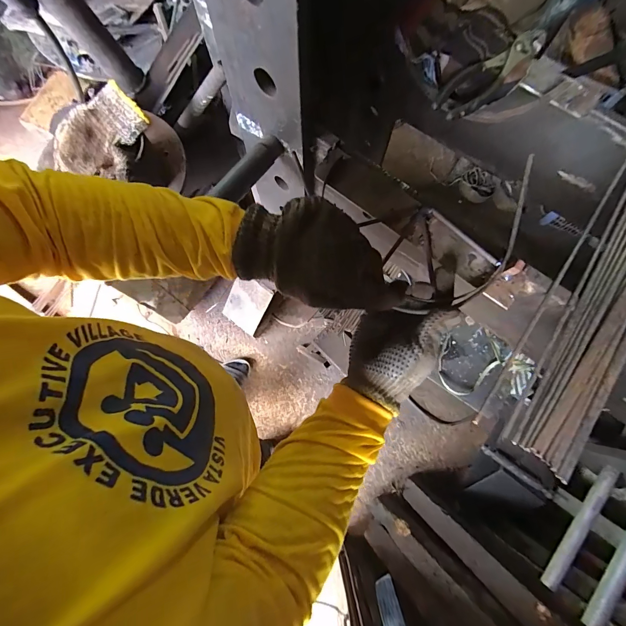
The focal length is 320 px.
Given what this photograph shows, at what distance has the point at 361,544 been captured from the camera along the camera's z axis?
1083mm

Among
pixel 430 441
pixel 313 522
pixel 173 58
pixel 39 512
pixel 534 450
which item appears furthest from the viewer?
pixel 430 441

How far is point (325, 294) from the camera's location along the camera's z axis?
0.31m

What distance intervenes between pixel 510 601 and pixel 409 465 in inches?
20.10

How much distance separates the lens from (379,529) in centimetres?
110.8

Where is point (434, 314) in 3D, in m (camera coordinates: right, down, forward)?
(0.127, 0.002, 0.336)

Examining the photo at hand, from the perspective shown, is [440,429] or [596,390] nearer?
[596,390]

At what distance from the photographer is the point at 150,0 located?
2.178 feet

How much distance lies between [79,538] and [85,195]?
0.834ft

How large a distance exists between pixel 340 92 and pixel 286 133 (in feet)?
0.92

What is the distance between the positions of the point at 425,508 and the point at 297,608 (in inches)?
37.02

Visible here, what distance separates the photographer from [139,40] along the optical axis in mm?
661

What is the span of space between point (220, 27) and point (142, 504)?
45.9cm

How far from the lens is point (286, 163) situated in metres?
0.48

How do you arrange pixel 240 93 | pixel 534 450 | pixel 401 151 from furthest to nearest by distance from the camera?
pixel 401 151
pixel 240 93
pixel 534 450

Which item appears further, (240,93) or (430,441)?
(430,441)

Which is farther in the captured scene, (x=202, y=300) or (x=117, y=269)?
(x=202, y=300)

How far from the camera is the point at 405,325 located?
0.36 m

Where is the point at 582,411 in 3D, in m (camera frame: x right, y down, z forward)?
(0.277, 0.101, 0.332)

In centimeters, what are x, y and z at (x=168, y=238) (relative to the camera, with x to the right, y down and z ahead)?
(-13.4, -6.9, 29.9)

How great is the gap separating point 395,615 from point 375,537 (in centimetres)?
58.6

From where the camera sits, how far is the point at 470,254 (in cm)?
37.6

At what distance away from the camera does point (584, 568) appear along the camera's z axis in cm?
75.6
